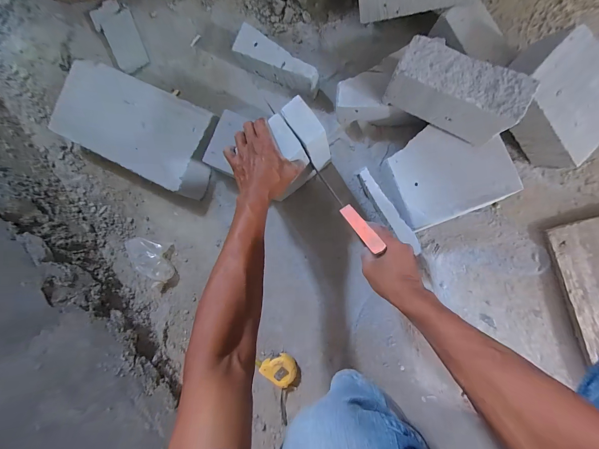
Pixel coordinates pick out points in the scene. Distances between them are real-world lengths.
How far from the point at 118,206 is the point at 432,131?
2.523 ft

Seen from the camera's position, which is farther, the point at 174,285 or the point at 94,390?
the point at 174,285

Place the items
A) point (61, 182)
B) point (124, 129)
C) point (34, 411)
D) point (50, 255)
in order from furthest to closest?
point (61, 182) > point (124, 129) > point (50, 255) > point (34, 411)

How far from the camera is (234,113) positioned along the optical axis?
0.57m

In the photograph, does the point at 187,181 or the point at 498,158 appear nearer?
the point at 498,158

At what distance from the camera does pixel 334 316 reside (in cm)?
59.9

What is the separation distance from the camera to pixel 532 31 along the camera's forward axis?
54.5 cm

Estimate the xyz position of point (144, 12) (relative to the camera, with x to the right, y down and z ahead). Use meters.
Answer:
(-0.403, -0.553, 0.685)

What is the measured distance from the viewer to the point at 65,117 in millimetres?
609

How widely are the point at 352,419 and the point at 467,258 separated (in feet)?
1.47

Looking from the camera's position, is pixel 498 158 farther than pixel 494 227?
No

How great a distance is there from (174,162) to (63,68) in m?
0.49

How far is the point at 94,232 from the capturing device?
2.198ft

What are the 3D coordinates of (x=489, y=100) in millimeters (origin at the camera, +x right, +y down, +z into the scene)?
(289, -189, 400)

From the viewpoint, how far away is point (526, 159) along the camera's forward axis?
1.741ft

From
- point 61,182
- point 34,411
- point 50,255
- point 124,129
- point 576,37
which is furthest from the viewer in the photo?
point 61,182

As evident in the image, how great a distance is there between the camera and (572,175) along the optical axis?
20.59 inches

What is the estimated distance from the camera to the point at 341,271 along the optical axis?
0.59m

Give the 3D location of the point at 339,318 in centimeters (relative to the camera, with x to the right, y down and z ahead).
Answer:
(9.0, 21.3, 59.5)

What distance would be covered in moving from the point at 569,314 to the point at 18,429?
899 millimetres

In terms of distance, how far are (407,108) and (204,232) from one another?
54.0cm

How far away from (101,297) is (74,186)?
0.34 m

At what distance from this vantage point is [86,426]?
0.39 metres
